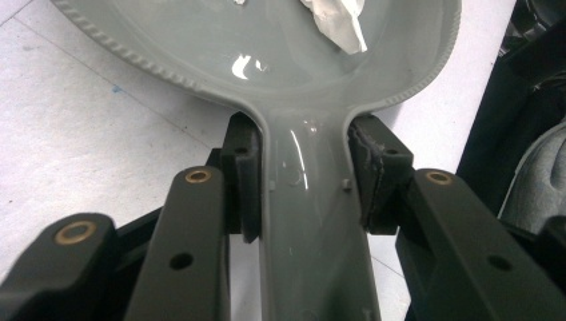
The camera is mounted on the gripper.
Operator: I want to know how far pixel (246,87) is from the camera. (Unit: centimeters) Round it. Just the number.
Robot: 12
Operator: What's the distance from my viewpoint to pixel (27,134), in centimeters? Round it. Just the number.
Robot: 10
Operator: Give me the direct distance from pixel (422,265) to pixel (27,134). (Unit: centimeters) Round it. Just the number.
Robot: 13
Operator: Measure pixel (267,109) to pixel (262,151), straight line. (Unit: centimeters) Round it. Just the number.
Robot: 2
